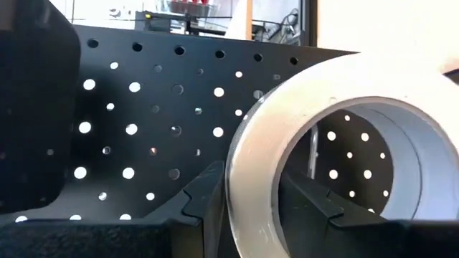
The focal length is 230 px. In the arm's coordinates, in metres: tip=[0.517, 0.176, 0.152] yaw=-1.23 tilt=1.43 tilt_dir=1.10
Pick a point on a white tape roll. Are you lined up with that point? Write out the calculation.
White tape roll: pixel (336, 143)
Where the gripper would land if lowered vertically: (252, 171)
Offset right in the image ≈ -0.014 m, ignoring height (the point only appears right of the landing spot because of the viewpoint)
Offset up in the image ≈ 0.025 m
Image right, in the arm's axes = (cos(yaw), sin(yaw)) = (cos(-1.23), sin(-1.23)) = (0.334, -0.942)
Image up, in the arm's axes = (-sin(yaw), cos(yaw)) = (0.942, 0.334)
Move = offset right × image right + offset up × image up = -0.014 × (0.334, -0.942) + 0.025 × (0.942, 0.334) = (0.019, 0.022) m
Goal = tip + move = (0.517, 0.176) + (0.019, 0.022) = (0.536, 0.198) m
Length of the move = √(0.019² + 0.022²) = 0.029 m
Lined up (within 0.02 m)? 0.029 ≥ 0.02, so no
